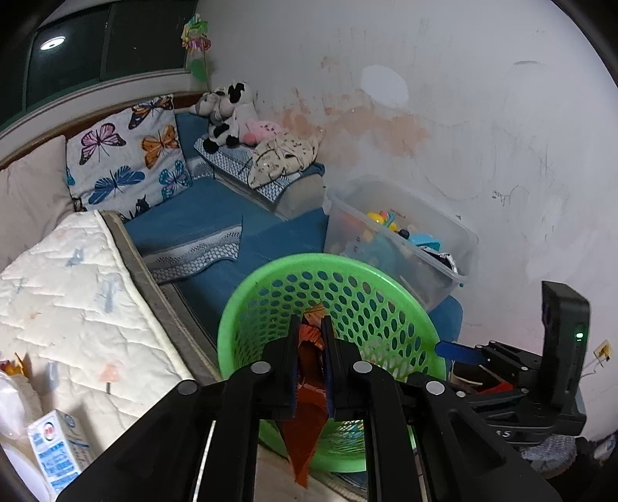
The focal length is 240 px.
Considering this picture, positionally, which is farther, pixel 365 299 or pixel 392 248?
pixel 392 248

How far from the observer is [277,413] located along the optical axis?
0.06 meters

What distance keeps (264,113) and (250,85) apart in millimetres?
204

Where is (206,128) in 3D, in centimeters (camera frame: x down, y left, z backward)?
(-70.2, 53.5, -102.1)

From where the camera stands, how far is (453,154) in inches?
23.48

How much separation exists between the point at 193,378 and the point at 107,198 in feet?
3.02

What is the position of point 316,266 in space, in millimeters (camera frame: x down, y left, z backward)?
(5, -11, -325)

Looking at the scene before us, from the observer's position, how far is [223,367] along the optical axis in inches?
7.35

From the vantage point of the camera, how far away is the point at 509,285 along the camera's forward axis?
24.76 inches

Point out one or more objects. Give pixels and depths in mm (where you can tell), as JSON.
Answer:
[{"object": "small blue-and-white milk carton", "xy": [58, 450]}, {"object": "blue mat", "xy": [216, 228], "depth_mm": 816}, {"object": "quilted cream mattress", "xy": [70, 294]}]

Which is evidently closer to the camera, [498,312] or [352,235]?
[352,235]

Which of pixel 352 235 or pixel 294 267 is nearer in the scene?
pixel 294 267

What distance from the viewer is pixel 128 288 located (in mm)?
226

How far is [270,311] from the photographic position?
0.33m

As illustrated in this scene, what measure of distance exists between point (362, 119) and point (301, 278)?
0.71 m

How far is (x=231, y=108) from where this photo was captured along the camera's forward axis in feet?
2.96

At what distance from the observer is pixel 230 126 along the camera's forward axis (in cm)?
93.7

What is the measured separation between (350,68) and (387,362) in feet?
3.05
